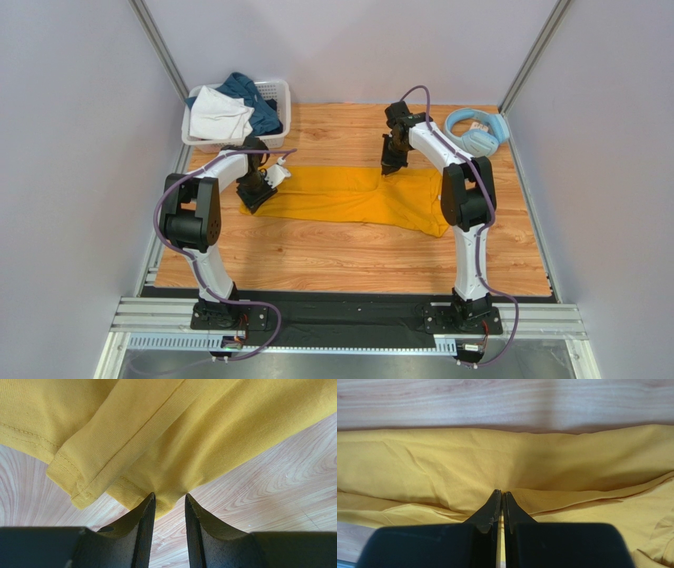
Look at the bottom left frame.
What is the fingertip distance to the shirt at column 178, row 430? Report lengths in mm. Number only.

63

